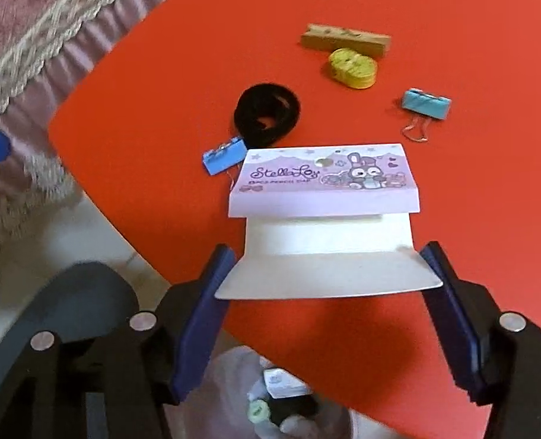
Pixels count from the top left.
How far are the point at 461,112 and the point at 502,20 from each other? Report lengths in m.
Somewhere around 0.11m.
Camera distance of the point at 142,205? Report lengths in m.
It's roughly 0.22m from the lens.
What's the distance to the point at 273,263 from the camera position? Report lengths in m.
Estimated at 0.12m.
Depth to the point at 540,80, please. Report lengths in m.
Approximately 0.18m.
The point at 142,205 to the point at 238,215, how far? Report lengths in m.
approx 0.11m
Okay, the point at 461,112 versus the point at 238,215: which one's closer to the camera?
The point at 238,215 is the nearer one.
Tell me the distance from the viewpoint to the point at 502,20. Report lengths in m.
That's 0.20m.
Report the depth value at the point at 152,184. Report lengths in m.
0.22m from the camera.
